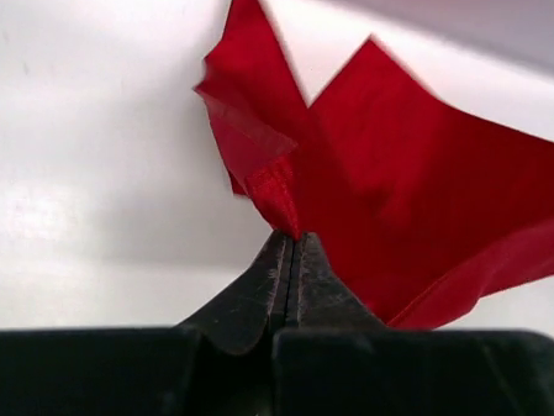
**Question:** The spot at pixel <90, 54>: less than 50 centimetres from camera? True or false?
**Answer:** true

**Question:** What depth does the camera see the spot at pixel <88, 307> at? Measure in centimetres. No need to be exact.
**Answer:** approx. 42 centimetres

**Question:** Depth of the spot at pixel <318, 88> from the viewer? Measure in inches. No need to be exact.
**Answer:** approx. 19 inches

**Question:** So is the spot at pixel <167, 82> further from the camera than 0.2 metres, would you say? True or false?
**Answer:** true

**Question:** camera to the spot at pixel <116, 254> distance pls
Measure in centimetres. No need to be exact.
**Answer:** approx. 43 centimetres

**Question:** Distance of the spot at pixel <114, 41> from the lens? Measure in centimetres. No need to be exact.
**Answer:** approx. 43 centimetres

